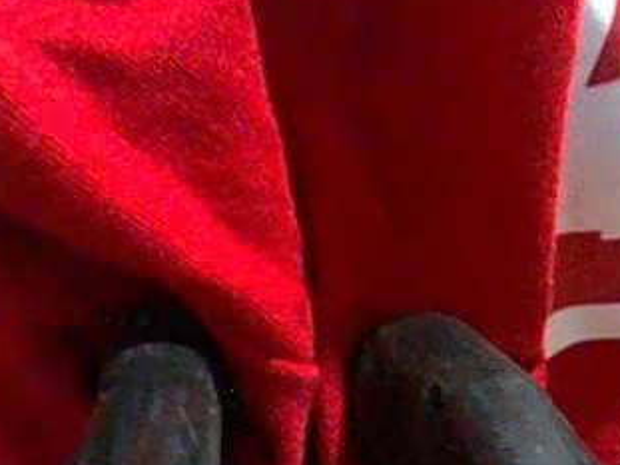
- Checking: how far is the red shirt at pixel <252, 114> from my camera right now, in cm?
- About 8.9 cm
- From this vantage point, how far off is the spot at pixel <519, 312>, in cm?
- About 9.8 cm
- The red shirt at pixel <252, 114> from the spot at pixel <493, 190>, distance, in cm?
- About 2.9 cm
